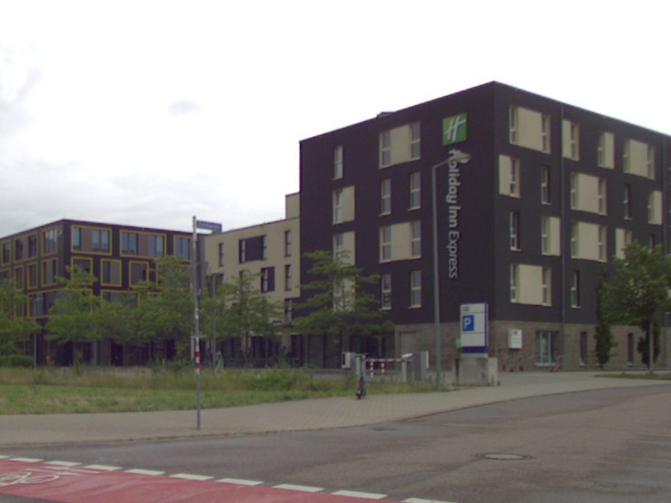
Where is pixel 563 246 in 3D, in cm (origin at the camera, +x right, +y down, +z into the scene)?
(1342, -11, 5521)

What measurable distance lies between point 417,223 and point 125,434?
4174 cm

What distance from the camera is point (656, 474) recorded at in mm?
9862

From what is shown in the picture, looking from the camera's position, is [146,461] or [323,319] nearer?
[146,461]

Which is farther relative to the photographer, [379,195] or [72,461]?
[379,195]

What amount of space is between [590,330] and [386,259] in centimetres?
1331

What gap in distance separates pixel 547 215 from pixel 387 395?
31398 millimetres

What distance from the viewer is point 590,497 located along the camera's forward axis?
8039 mm

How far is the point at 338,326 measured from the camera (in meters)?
47.5

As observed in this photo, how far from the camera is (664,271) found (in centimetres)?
3919

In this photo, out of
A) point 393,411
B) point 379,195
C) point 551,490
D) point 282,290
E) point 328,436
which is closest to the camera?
point 551,490

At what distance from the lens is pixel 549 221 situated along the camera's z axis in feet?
179

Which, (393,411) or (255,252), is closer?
(393,411)

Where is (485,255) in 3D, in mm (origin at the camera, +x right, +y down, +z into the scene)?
(8193, 354, 50455)

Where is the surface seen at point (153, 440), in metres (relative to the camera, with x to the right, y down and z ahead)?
(-2.88, 2.94, 12.85)

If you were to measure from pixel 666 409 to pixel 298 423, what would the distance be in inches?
357

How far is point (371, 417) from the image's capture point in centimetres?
1869

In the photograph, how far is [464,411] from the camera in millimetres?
20881

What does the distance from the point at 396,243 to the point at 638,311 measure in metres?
18.2

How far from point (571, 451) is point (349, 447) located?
2898 mm

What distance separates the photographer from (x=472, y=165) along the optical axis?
51668 mm

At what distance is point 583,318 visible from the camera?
56.4 meters

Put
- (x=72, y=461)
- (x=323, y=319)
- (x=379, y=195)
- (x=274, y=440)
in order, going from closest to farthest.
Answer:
(x=72, y=461)
(x=274, y=440)
(x=323, y=319)
(x=379, y=195)
